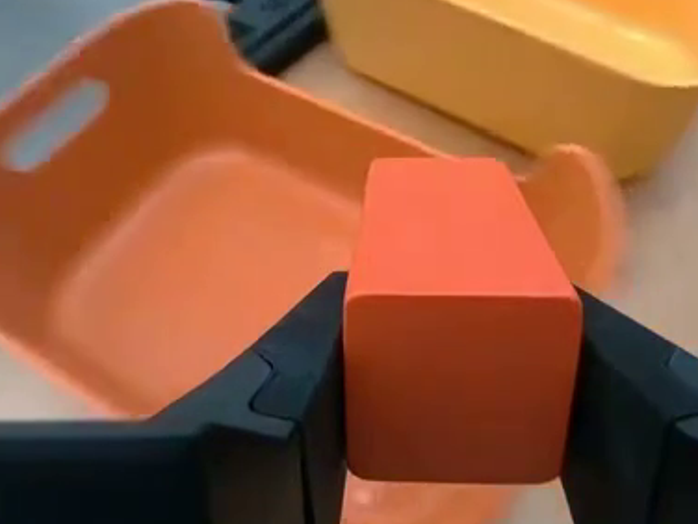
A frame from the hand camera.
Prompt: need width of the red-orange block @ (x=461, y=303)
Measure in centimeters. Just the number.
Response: 3.0

